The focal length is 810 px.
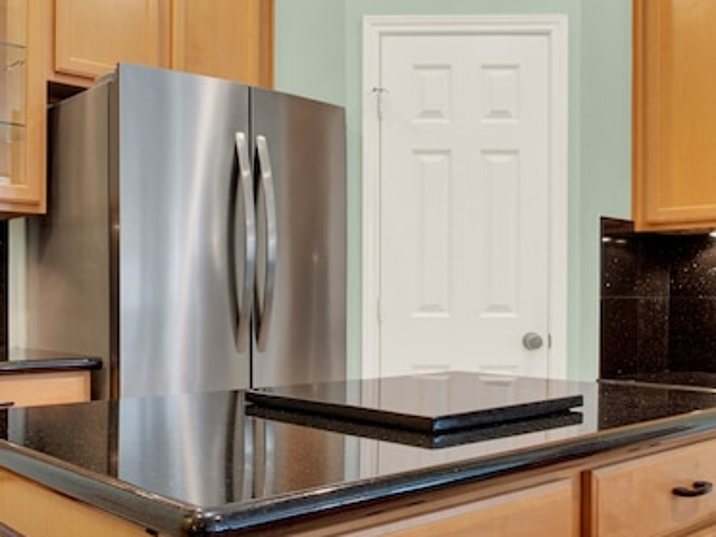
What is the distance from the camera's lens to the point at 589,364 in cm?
308

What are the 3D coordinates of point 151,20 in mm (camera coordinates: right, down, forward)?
(-757, -906, 2934)

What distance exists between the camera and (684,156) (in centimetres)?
326

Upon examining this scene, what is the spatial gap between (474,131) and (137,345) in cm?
148

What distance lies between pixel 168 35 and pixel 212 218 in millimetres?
827

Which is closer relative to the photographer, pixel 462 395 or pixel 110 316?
pixel 462 395

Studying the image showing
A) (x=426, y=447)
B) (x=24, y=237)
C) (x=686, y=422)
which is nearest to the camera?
(x=426, y=447)

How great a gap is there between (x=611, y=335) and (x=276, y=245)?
1.37 m

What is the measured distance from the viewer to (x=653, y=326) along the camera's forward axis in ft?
11.5

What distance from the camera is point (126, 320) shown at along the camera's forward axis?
7.83ft

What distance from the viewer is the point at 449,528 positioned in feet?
2.99

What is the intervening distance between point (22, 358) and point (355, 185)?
1387 millimetres

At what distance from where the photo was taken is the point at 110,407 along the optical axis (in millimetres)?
1278

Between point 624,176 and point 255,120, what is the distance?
148cm

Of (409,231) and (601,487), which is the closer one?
(601,487)

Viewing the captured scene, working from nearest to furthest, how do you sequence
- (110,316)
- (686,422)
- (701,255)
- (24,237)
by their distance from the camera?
1. (686,422)
2. (110,316)
3. (24,237)
4. (701,255)

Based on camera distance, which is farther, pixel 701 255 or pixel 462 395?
pixel 701 255

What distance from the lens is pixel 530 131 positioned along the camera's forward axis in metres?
3.06

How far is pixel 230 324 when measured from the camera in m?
2.64

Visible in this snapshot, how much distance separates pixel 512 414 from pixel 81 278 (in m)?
1.73

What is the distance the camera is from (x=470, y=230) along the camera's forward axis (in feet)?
10.0

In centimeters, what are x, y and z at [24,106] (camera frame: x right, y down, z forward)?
(-112, -54, 263)

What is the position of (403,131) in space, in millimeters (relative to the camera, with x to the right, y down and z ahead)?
(162, -508, 3089)
